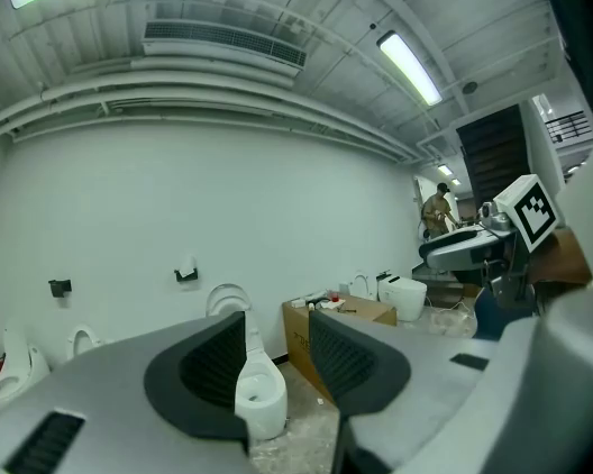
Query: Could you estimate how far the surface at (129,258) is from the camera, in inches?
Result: 38.7 inches
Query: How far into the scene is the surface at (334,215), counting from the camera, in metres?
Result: 2.094 metres
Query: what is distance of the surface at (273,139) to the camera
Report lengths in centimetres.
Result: 176.1 centimetres
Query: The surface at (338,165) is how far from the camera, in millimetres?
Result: 2260 millimetres
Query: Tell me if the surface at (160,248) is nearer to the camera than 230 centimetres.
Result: yes
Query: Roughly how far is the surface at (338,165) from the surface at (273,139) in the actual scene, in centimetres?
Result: 99.1 centimetres
